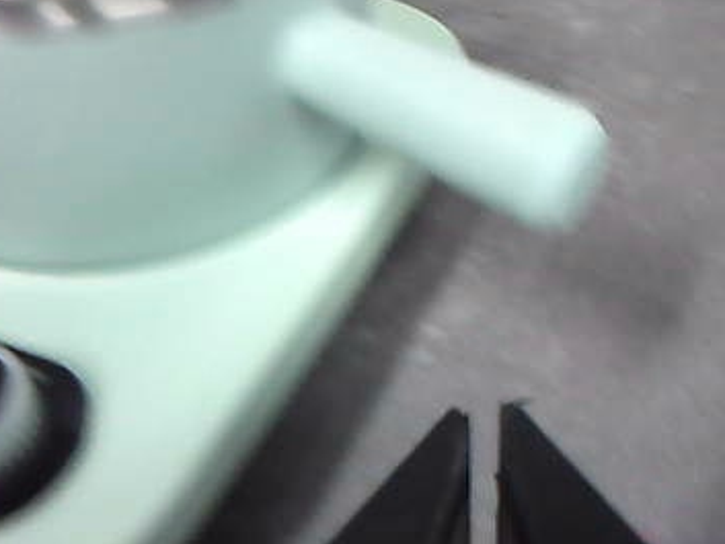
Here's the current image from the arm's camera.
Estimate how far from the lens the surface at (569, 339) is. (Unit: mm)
about 315mm

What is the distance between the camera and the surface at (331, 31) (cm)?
about 23.3cm

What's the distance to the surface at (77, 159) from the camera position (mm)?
about 236mm

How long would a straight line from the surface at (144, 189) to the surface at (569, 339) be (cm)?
about 15.1cm

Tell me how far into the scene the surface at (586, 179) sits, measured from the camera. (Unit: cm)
about 21.5cm

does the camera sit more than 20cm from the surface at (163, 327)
yes

